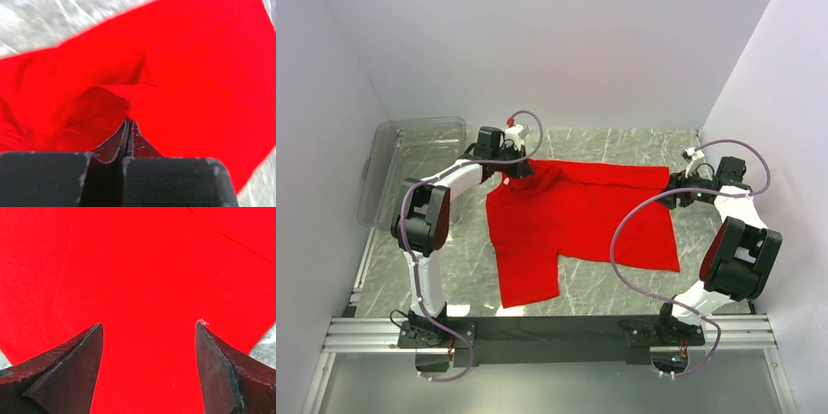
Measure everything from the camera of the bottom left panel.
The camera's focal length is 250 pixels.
- Give me the fingertip distance to the flat red cloth at 108,245. Answer in millimeters. Tell me briefly.
- The gap is 169 millimeters.
